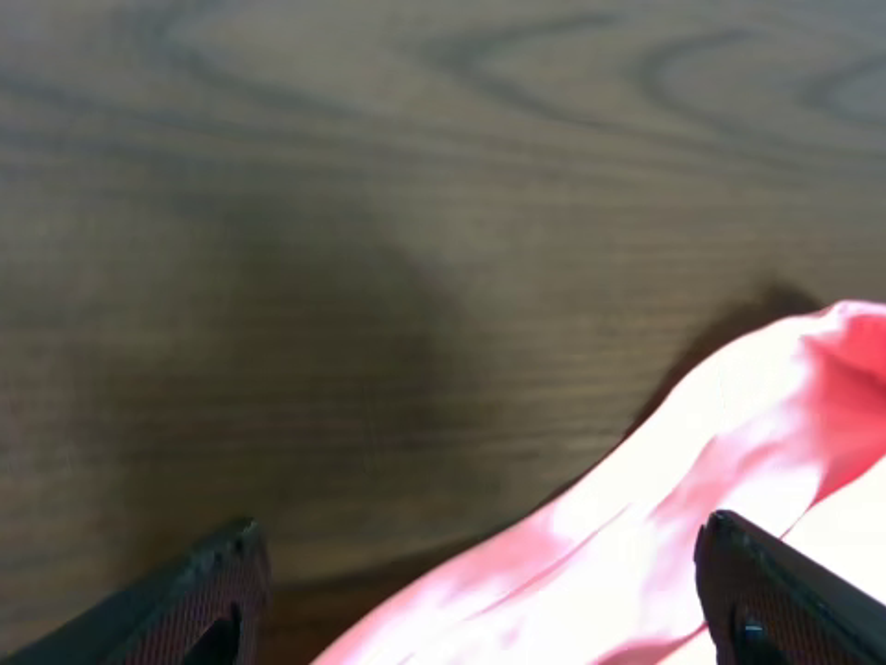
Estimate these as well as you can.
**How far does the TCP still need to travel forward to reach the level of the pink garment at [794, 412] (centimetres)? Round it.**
12 centimetres

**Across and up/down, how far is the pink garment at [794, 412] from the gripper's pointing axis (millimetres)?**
116 millimetres right, then 52 millimetres down

